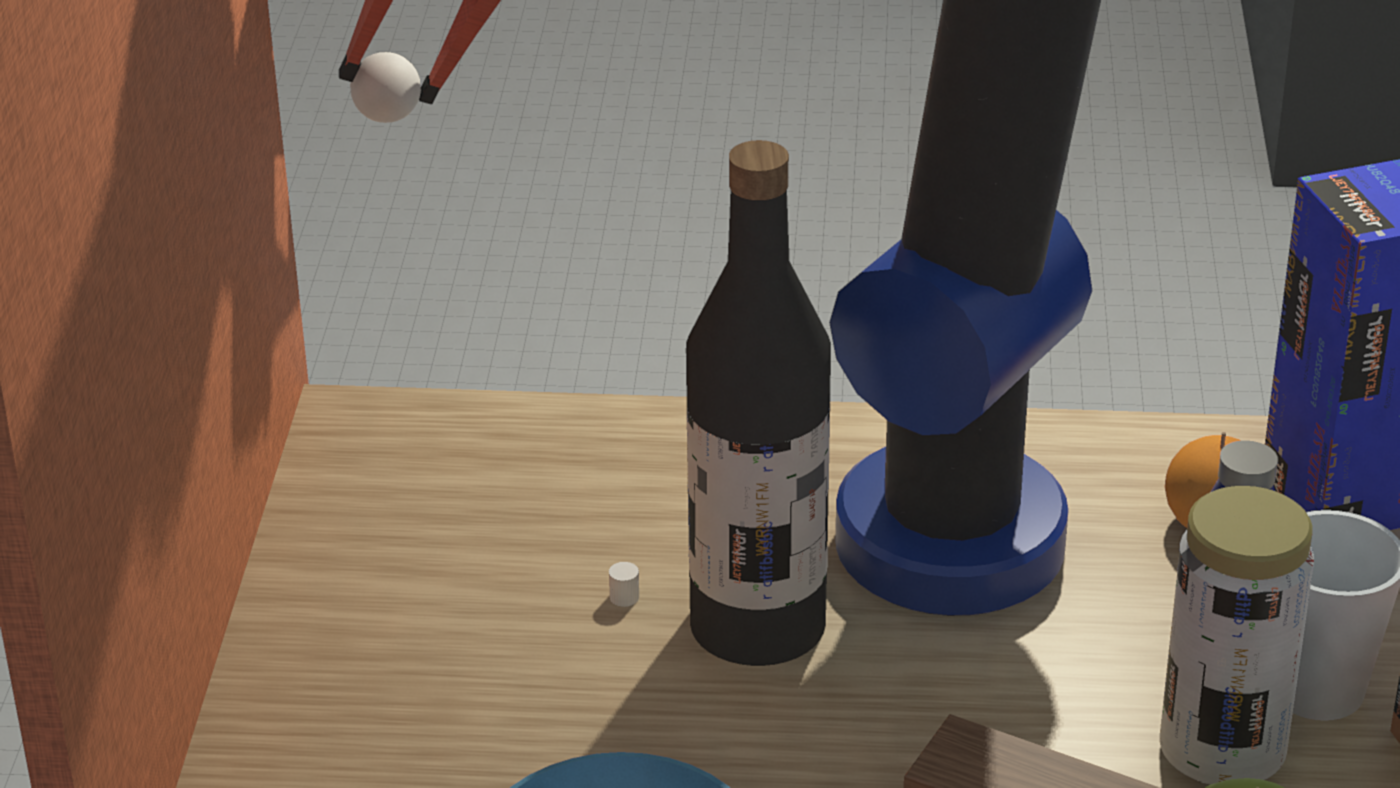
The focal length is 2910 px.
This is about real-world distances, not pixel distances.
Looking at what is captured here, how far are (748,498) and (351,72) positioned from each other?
1.350ft

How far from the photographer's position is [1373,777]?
151.7 cm

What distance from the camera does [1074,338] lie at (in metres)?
3.027

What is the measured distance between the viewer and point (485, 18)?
1.732 metres

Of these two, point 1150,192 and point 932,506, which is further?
point 1150,192

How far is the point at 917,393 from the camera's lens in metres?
1.557

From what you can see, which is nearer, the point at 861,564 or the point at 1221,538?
the point at 1221,538

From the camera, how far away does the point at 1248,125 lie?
3383mm

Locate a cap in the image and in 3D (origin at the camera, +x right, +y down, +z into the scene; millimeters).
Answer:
[624,584], at (-42, 106, 1628)

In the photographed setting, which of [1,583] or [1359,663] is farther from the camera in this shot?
[1359,663]

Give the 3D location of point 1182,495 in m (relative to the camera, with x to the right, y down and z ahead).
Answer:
(0.275, 0.058, 1.659)

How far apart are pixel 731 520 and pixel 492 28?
2137 mm

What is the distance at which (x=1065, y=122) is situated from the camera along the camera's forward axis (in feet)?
4.843

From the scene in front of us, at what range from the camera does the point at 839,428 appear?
5.824 ft

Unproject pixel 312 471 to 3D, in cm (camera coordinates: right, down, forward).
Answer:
(-23.2, 4.6, 174.5)

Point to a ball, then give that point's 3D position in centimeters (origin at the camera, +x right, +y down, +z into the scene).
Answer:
[385, 87], at (-18.9, -18.4, 175.3)

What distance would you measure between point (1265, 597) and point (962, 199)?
0.254 metres

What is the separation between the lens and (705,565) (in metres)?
1.571

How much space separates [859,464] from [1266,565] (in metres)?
0.324
